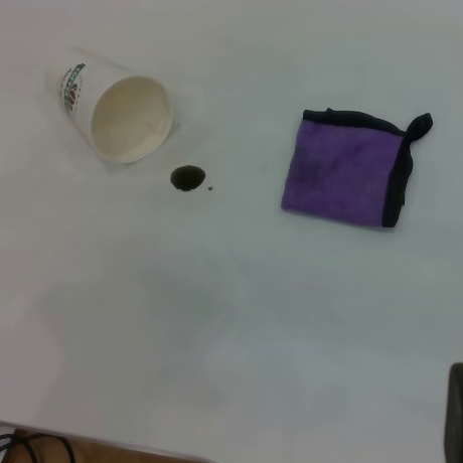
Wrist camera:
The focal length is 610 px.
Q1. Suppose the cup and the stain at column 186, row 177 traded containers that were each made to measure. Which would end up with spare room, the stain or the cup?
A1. the stain

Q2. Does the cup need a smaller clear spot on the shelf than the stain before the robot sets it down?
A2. no

